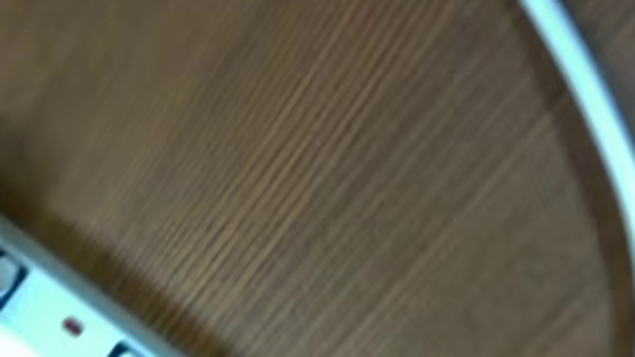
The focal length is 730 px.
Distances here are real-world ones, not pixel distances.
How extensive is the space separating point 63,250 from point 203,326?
2.29 inches

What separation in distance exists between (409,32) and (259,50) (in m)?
0.049

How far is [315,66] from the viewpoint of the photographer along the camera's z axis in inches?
9.80

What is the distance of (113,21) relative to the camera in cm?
24.8

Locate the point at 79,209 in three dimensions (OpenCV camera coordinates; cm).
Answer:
(-8.6, 1.1, 25.5)

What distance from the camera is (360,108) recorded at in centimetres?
25.0

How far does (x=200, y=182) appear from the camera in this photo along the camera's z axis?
0.831ft

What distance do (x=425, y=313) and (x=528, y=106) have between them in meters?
0.074

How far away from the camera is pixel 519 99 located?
0.249m

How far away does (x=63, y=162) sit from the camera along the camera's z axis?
0.253m

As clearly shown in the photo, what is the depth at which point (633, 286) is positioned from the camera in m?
0.255

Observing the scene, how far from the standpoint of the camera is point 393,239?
0.834 ft

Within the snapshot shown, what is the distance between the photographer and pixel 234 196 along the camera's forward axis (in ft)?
0.832

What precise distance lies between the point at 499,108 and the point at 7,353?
0.599 ft

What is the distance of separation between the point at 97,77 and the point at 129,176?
37 mm

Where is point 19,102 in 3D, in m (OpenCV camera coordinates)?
(-0.108, -0.028, 0.251)

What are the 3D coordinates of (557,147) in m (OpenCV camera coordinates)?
(0.073, -0.010, 0.251)

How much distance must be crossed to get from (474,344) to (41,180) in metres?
0.161
